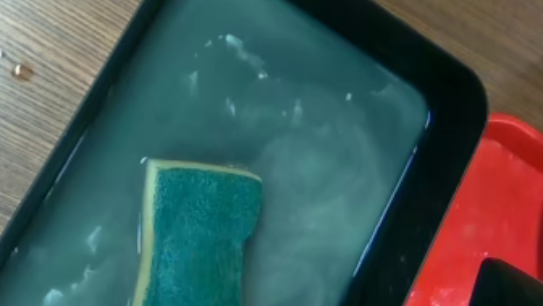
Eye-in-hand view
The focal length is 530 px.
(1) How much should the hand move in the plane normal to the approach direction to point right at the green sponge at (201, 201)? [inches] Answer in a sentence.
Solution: To center the green sponge at (201, 201) on the tool axis, the gripper moves 0.2 inches left and 3.1 inches down.
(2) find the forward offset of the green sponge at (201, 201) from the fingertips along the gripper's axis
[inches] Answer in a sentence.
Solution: The remaining forward travel before the fingers are even with the green sponge at (201, 201) is 5.2 inches.
